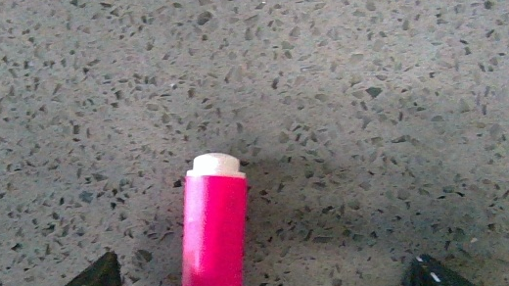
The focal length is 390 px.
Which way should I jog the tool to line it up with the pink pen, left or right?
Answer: left
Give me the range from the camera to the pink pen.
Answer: 0.094 m.
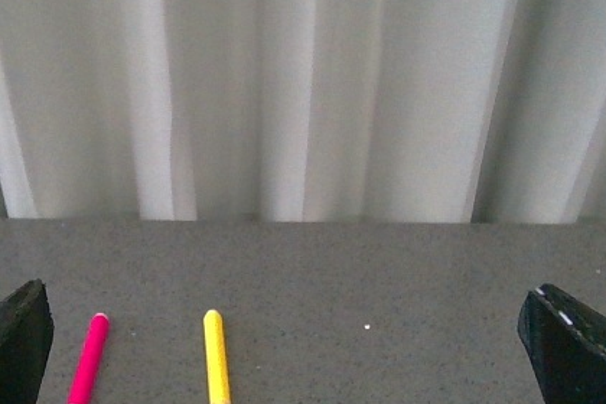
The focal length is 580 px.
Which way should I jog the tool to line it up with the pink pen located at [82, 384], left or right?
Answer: left
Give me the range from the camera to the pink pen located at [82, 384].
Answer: 0.435 m.
